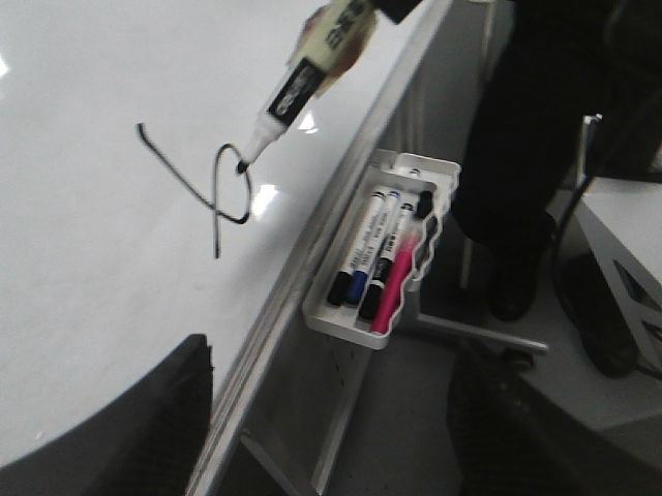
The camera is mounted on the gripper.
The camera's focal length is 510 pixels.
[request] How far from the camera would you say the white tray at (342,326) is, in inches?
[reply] 17.8
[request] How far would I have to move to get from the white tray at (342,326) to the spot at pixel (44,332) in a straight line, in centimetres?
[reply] 26.6
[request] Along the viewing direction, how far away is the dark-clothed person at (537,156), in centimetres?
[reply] 83.7
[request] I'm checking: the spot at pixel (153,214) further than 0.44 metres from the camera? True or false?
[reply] false
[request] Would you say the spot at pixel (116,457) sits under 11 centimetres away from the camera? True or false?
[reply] true
